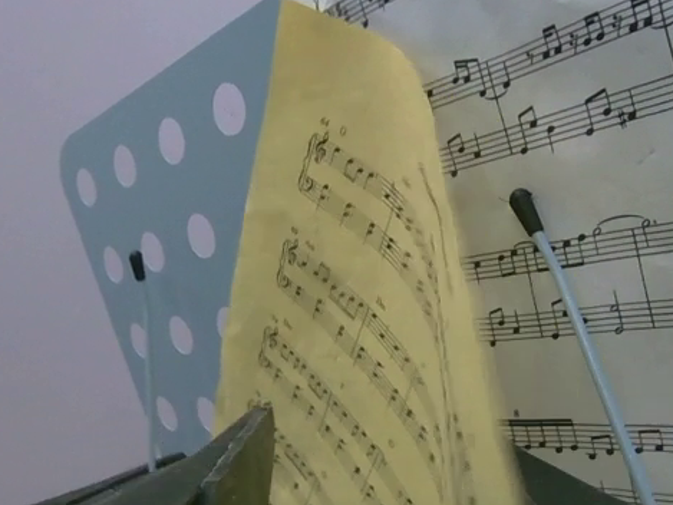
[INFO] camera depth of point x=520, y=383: 18.8 cm
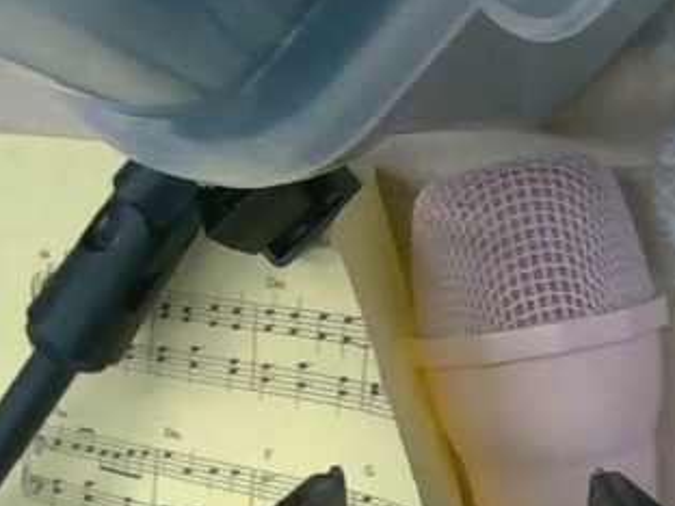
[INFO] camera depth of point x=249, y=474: 23.7 cm
